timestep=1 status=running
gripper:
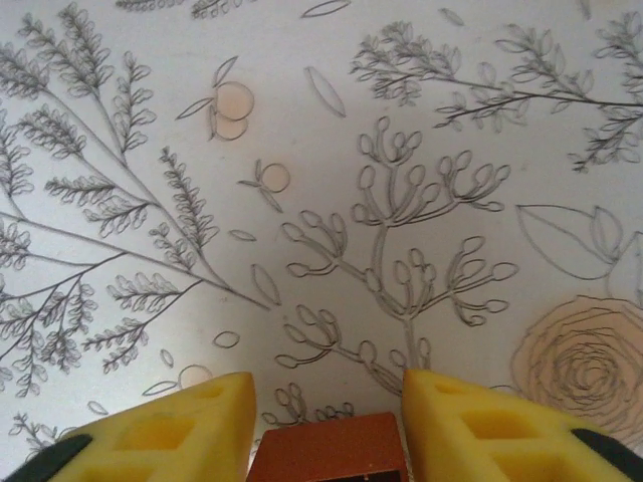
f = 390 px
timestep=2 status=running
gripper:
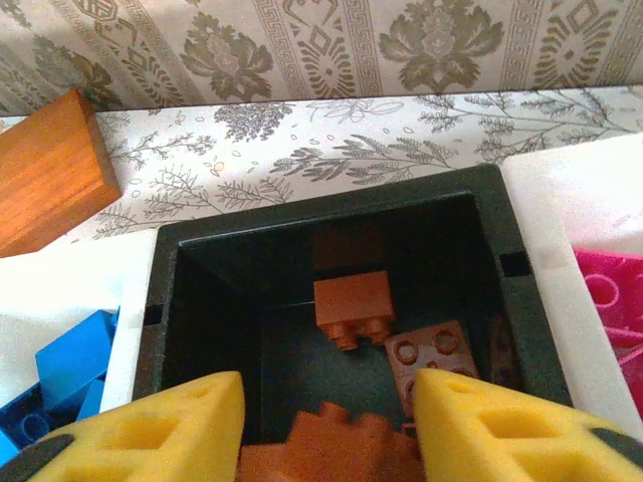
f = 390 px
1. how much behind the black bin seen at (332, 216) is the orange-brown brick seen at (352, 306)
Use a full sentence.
The front-to-back separation from the black bin seen at (332, 216) back to the orange-brown brick seen at (352, 306) is 3.0 cm.
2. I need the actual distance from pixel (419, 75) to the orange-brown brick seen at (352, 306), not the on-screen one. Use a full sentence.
Pixel (419, 75) and the orange-brown brick seen at (352, 306) sit about 16.8 cm from each other.
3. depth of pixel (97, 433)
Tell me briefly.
The camera sees pixel (97, 433) at a depth of 6.4 cm.
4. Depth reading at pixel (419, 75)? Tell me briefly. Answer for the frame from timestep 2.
Measured from the camera, pixel (419, 75) is 25.0 cm away.
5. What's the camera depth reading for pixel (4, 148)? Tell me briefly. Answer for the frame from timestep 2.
The range from the camera to pixel (4, 148) is 30.3 cm.
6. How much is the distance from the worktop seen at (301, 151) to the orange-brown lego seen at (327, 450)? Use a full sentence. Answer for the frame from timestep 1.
The distance separating the worktop seen at (301, 151) and the orange-brown lego seen at (327, 450) is roughly 6.7 cm.
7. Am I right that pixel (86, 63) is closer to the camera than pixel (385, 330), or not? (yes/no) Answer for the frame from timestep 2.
no
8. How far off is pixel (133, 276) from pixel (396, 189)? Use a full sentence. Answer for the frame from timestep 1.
Pixel (133, 276) lies at a distance from pixel (396, 189) of about 6.8 cm.
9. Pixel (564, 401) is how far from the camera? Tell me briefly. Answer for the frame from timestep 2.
The z-distance from the camera to pixel (564, 401) is 9.0 cm.
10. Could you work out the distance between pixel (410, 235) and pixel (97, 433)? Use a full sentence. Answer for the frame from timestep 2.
The vector from pixel (410, 235) to pixel (97, 433) has a length of 10.5 cm.
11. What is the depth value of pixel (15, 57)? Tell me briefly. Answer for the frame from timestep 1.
The scene depth at pixel (15, 57) is 9.4 cm.
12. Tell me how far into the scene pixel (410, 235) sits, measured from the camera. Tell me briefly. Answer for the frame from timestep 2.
The depth of pixel (410, 235) is 13.8 cm.
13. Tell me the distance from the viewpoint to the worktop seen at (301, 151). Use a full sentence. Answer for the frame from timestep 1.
Relative to the camera, the worktop seen at (301, 151) sits at a depth of 9.2 cm.
